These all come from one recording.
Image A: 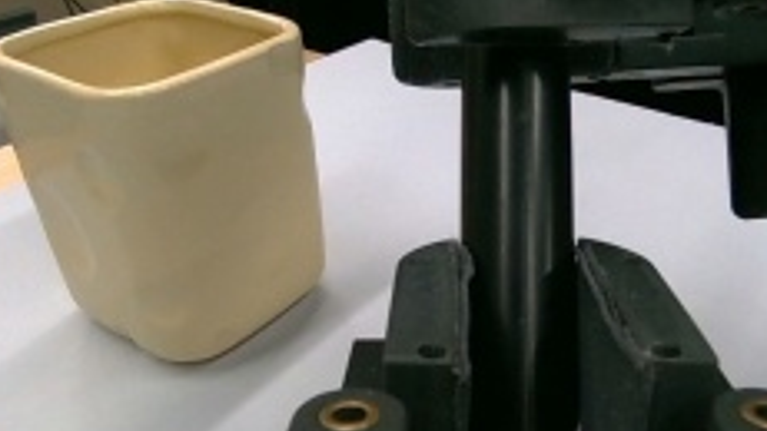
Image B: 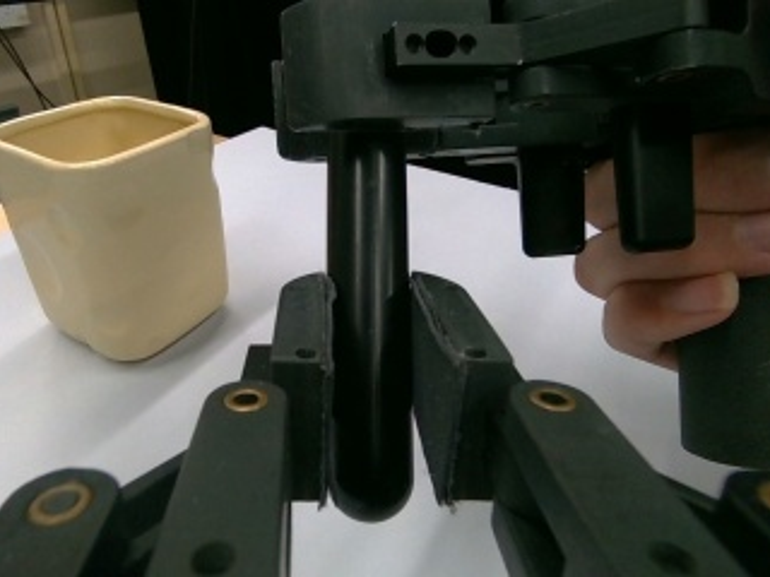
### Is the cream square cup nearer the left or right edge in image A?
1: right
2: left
2: left

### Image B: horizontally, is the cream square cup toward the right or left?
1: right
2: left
2: left

